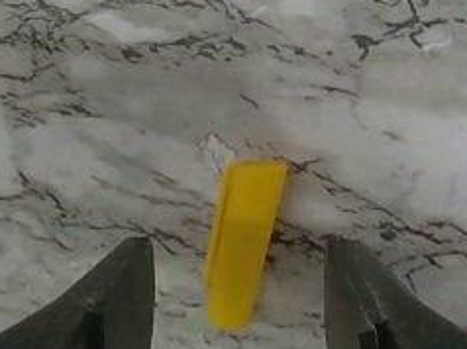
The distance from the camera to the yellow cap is 17 cm.
